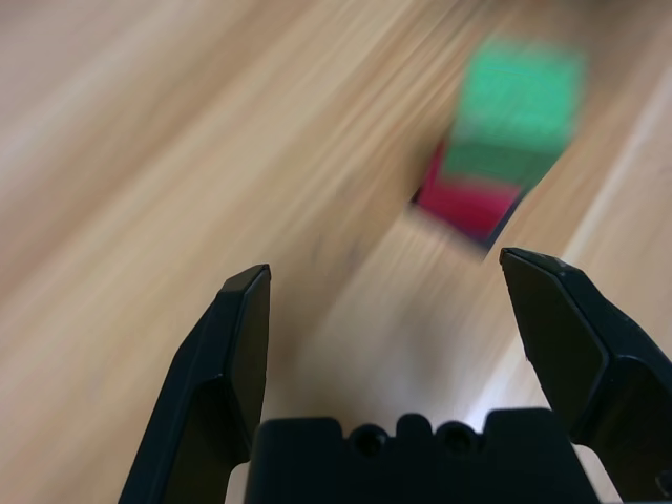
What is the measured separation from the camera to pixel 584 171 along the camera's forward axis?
0.226 meters

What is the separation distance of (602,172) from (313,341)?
0.595ft

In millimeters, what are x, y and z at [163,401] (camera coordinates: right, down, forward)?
(-31, 26, 74)

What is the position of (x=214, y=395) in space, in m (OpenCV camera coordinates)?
(-0.023, 0.027, 0.078)

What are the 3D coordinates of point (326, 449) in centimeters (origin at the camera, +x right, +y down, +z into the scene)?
(-0.2, 2.9, 6.1)

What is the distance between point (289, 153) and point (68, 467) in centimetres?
18.4

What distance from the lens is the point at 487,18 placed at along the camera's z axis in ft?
0.871

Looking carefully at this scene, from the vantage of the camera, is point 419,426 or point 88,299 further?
point 88,299

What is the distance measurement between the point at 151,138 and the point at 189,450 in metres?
0.218

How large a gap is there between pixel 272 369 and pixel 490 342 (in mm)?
104

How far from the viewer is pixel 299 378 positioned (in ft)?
0.625

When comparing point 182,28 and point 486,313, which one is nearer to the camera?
point 486,313

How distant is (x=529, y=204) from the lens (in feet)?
0.720

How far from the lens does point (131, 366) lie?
0.192 m

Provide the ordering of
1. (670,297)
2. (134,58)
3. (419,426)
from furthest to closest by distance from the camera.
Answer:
(134,58)
(670,297)
(419,426)

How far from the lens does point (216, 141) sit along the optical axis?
0.242 metres

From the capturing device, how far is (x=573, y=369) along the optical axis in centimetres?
8.4

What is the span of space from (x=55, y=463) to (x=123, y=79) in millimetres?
217

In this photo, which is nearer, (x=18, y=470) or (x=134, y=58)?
(x=18, y=470)

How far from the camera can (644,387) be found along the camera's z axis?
71mm

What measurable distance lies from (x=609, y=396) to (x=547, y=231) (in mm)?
155

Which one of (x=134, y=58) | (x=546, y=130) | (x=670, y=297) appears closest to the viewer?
(x=546, y=130)

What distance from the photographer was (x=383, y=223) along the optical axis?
0.220 meters
